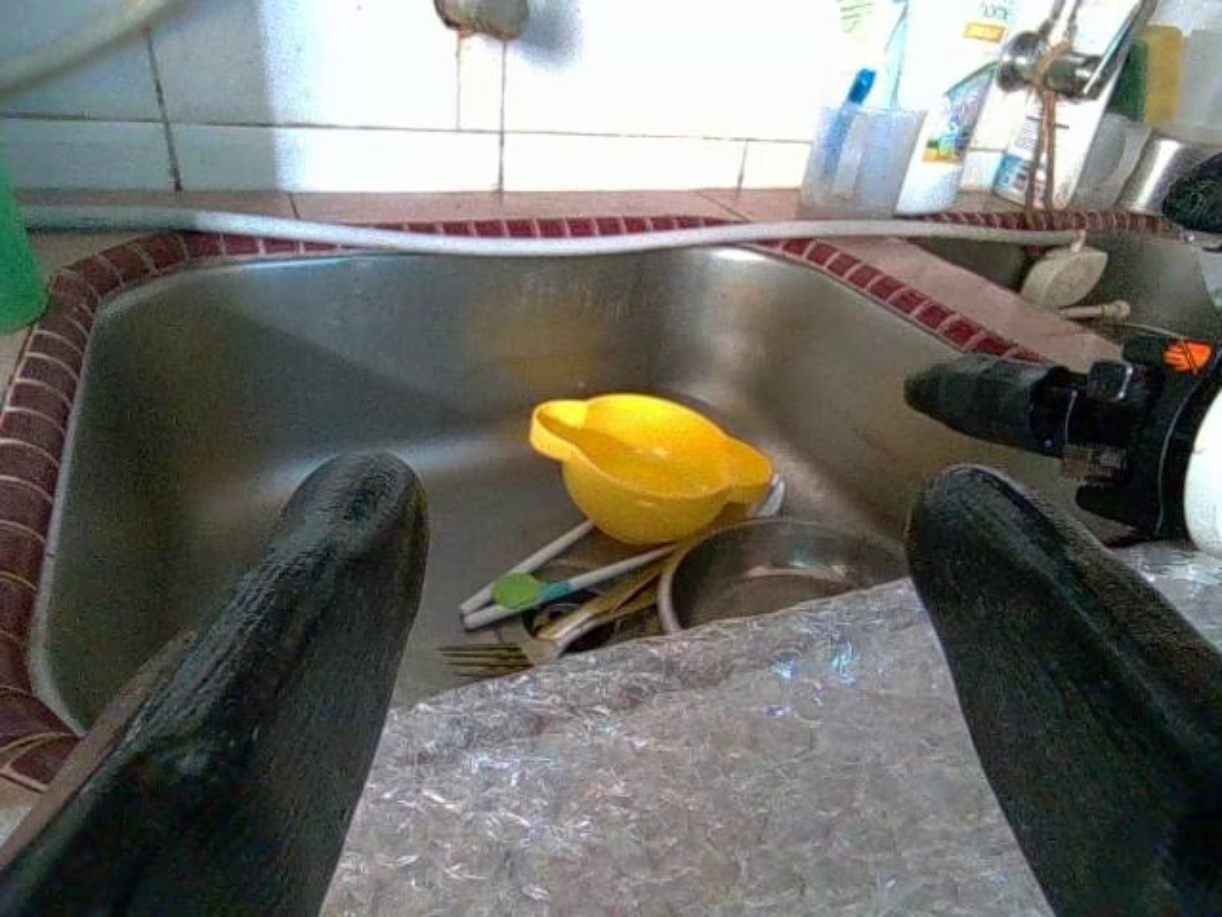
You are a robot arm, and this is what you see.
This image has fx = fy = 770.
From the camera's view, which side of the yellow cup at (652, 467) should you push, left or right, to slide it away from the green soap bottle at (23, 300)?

left

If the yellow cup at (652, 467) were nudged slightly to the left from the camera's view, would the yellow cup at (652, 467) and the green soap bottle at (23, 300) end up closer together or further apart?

closer together

